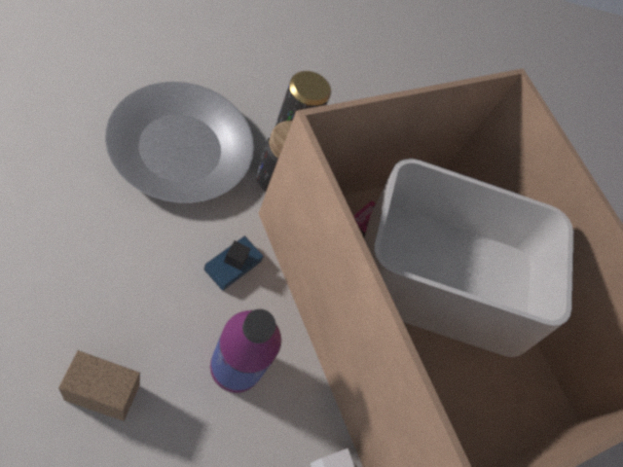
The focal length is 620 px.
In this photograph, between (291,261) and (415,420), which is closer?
(415,420)

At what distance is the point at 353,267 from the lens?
1.936 ft

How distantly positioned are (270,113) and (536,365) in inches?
19.76

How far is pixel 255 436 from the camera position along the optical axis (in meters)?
0.683

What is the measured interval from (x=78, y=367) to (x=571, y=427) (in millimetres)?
575

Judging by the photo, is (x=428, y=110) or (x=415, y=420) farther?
(x=428, y=110)

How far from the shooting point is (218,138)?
841mm

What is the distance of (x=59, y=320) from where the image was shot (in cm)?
68.6

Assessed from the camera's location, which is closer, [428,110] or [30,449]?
[30,449]

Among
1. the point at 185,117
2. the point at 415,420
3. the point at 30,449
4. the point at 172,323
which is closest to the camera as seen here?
the point at 415,420

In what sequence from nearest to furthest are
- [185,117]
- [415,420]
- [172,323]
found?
[415,420]
[172,323]
[185,117]

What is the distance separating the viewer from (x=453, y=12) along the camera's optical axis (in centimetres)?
108.8

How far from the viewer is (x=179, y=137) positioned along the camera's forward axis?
32.53 inches

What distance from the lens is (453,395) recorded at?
2.496ft

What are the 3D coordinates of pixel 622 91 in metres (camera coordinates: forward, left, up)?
(1.107, -0.558, 0.254)

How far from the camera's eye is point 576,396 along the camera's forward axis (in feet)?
2.562

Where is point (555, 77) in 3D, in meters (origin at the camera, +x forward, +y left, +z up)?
(1.079, -0.426, 0.273)

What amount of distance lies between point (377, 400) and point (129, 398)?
24.9 centimetres

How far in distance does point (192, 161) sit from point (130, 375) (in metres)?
0.307

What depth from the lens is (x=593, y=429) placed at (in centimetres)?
64.8

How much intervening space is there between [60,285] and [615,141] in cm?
89.7

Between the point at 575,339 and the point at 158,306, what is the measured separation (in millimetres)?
507

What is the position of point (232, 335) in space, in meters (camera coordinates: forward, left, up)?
(0.600, 0.077, -0.099)
